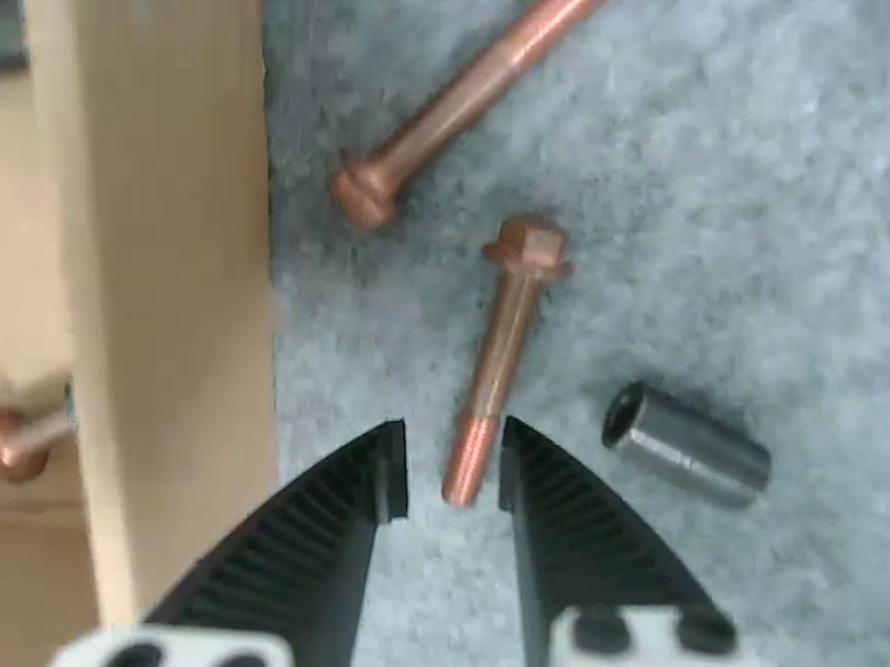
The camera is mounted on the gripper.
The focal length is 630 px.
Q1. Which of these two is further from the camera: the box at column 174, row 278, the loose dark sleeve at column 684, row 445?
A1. loose dark sleeve

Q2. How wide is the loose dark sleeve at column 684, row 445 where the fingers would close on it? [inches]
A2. 0.7

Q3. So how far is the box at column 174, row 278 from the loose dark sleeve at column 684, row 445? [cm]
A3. 11.2

